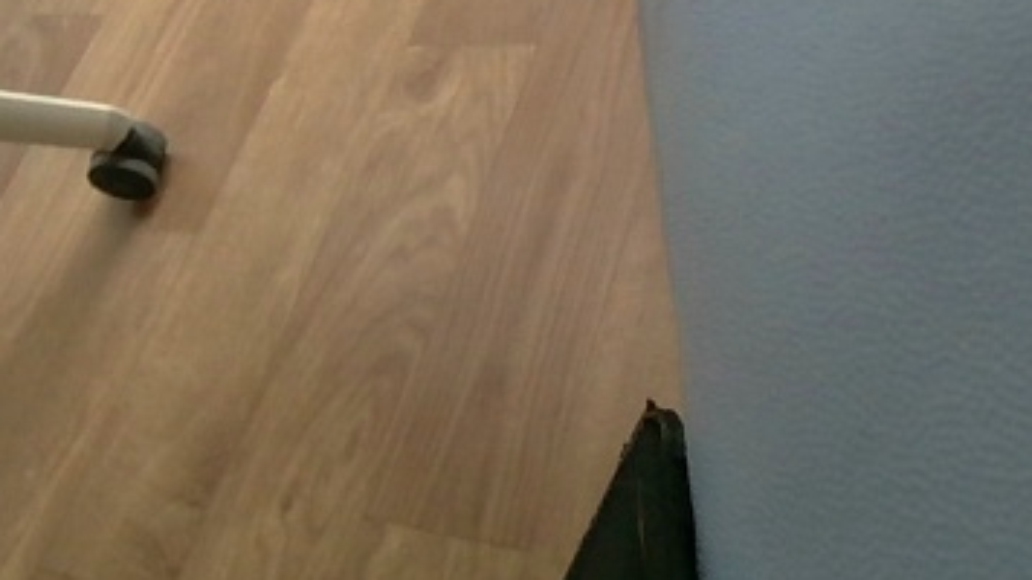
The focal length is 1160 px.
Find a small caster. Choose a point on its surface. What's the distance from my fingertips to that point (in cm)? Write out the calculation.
Where the fingertips would meet: at (700, 444), depth ~ 10.2 cm
Small caster: at (126, 172), depth ~ 83.2 cm
Forward = object depth - fingertip depth = 83.2 - 10.2 = 73.0 cm
Right of the fingertips ~ -35.0 cm
Down from the fingertips ~ -4.2 cm
Straight-line distance = sqrt(forward**2 + right**2 + down**2) = sqrt(73.0**2 + (-35.0)**2 + (-4.2)**2) = 81.1 cm
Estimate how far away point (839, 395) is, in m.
0.072
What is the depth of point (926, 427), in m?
0.069
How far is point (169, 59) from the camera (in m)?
0.920
